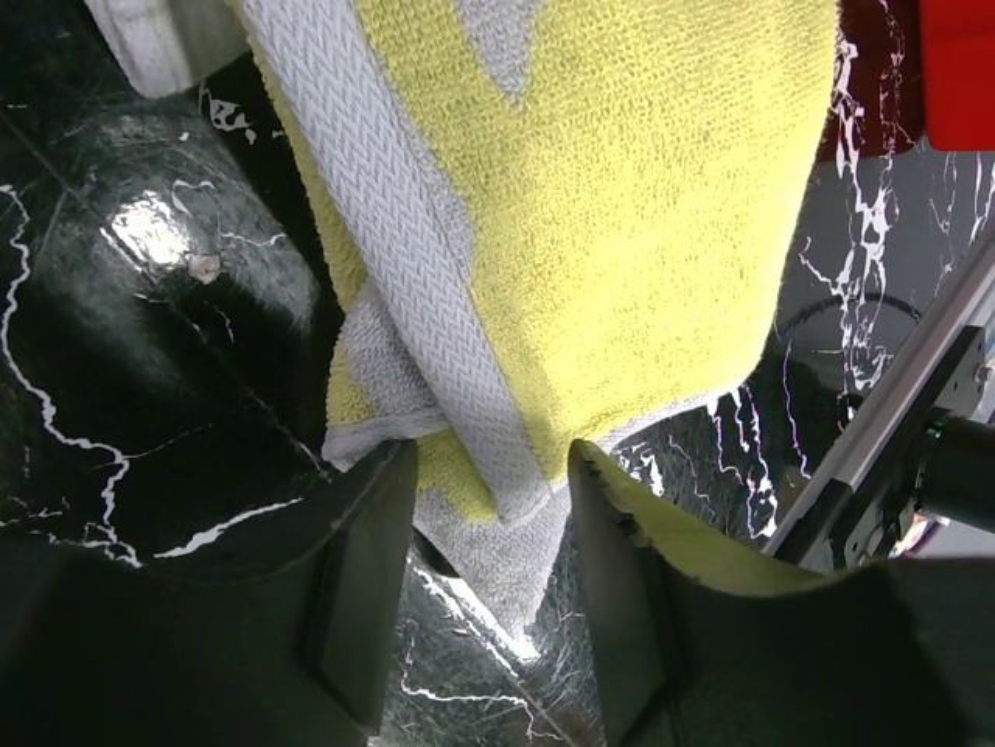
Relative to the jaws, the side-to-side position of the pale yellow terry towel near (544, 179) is 1.0 cm to the right.
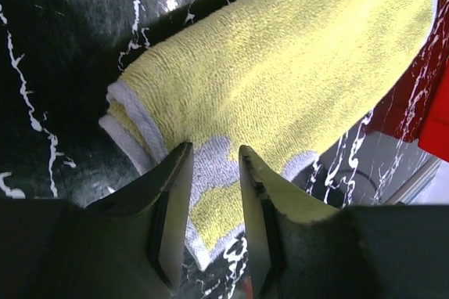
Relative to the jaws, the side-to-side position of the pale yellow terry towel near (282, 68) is 3.5 cm to the right.
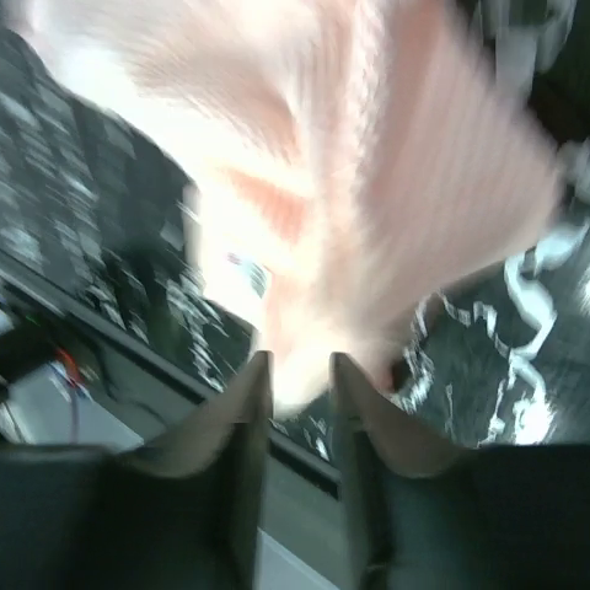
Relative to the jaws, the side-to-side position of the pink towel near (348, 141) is 1.5 cm to the right.
